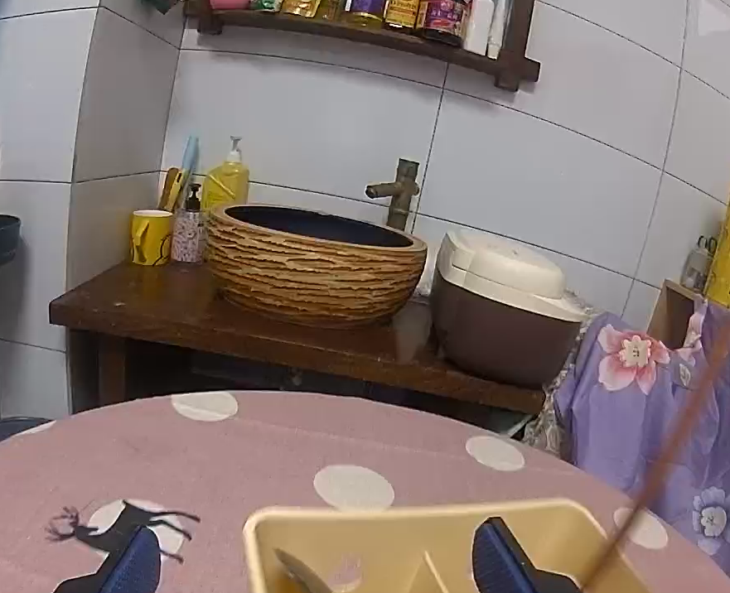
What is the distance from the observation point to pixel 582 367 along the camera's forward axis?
0.778 m

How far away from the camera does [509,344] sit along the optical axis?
70.3 cm

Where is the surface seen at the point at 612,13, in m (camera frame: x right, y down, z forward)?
(0.614, -0.725, 1.009)

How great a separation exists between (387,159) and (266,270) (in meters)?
0.496

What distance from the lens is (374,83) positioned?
1059 mm

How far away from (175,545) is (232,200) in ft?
2.738

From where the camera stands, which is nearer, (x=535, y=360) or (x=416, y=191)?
(x=535, y=360)

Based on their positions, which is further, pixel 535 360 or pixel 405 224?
pixel 405 224

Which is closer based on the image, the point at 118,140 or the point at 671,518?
the point at 671,518

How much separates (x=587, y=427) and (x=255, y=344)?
20.44 inches

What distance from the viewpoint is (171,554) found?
29.2 centimetres

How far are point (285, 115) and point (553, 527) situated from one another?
40.99 inches

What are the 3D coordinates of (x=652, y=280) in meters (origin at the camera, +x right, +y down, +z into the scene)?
(0.757, -0.074, 1.193)

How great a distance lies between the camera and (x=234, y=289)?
2.554ft

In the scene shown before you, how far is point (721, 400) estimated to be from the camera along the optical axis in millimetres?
860

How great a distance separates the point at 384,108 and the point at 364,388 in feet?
2.097

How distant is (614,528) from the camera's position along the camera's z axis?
42.9 cm

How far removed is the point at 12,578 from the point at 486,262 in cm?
64.8

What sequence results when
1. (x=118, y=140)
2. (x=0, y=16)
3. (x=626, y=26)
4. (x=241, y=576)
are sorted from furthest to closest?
(x=626, y=26)
(x=118, y=140)
(x=0, y=16)
(x=241, y=576)

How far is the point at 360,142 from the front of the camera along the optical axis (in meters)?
1.093

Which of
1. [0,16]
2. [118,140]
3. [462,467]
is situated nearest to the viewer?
[462,467]

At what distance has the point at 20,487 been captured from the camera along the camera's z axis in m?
0.304

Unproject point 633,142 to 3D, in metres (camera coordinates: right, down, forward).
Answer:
(0.662, -0.406, 1.098)
